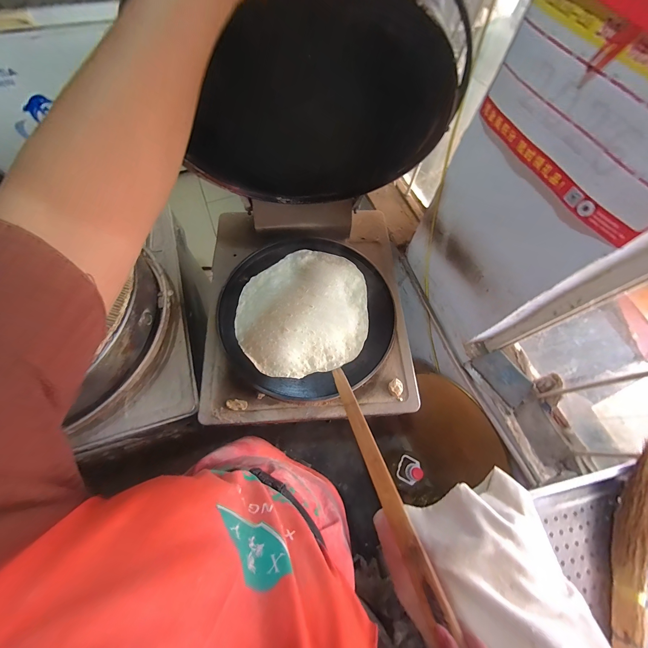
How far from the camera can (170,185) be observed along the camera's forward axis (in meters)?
0.26

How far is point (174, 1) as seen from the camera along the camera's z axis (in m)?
0.20

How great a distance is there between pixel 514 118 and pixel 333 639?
0.83 meters

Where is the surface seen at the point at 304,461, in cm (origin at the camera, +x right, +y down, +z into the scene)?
(-9.9, 69.0, 138.2)

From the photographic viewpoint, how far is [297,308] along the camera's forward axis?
31.99 inches

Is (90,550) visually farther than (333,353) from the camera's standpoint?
No

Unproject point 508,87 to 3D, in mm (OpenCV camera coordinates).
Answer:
(364, -468, 547)

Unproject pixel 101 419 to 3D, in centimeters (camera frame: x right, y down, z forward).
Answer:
(-60.2, 25.7, 74.7)

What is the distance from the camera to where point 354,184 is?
2.560 ft

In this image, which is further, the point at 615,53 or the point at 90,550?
the point at 615,53

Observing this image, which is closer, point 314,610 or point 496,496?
point 314,610

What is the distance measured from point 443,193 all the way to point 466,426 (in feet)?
2.67

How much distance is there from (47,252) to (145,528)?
20.4 cm

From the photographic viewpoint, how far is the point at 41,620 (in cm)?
13.5

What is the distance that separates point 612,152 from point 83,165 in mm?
685

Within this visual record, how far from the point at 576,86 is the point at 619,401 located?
1.14 m

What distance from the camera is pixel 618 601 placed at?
54.4 centimetres

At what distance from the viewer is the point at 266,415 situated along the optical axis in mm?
767

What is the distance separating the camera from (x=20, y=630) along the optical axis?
0.13m

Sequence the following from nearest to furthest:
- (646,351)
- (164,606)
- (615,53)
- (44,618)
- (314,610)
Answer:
1. (44,618)
2. (164,606)
3. (314,610)
4. (615,53)
5. (646,351)

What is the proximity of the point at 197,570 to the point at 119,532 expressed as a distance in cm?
6.0

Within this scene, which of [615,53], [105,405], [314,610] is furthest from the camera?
[105,405]

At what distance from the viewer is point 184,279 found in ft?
3.41
